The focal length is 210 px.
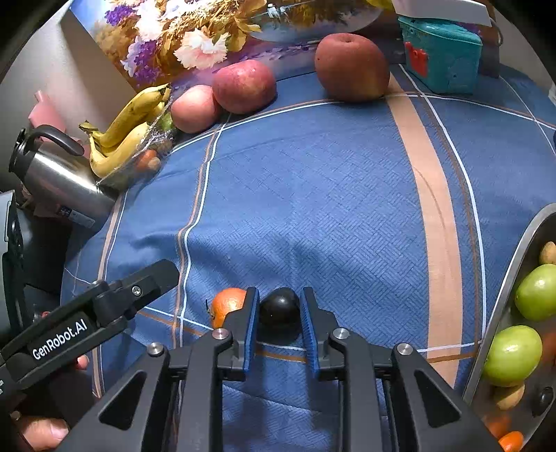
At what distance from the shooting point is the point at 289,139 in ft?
0.61

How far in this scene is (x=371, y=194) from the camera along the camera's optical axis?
0.14 metres

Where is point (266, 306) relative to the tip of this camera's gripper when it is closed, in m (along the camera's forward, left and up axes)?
(-0.006, 0.008, -0.004)

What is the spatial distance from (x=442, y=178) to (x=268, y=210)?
14.1 cm

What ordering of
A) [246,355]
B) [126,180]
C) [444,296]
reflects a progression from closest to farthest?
[246,355] < [444,296] < [126,180]

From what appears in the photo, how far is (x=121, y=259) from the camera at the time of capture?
24.6 centimetres

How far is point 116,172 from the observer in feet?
0.83

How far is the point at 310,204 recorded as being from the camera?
155 millimetres

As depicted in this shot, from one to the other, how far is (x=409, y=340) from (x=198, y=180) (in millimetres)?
244

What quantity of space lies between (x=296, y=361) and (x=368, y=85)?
0.23 meters

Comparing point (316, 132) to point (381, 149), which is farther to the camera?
point (316, 132)

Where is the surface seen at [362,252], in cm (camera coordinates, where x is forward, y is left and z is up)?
(12.8, -5.5, -0.9)

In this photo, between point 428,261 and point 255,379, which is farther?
point 255,379

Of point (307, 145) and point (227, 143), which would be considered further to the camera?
point (227, 143)

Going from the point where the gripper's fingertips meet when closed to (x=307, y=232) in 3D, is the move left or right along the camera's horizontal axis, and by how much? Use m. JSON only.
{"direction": "right", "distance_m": 0.020}

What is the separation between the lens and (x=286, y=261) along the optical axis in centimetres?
14.9

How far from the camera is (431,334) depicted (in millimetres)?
96

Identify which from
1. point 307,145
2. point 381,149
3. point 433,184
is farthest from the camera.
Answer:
point 307,145

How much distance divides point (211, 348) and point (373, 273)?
101 millimetres

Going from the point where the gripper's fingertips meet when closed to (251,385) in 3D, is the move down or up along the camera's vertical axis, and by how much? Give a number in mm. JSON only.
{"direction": "down", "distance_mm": 71}

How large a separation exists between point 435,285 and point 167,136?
0.35 m

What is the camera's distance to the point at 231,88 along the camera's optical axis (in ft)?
0.64

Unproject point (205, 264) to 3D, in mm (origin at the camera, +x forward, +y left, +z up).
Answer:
(178, 63, -22)

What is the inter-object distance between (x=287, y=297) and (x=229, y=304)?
0.120 feet

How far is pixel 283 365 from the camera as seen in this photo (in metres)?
0.13

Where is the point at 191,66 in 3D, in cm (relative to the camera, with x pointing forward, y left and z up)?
(22.1, 12.7, 25.7)

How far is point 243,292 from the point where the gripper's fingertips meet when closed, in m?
0.02
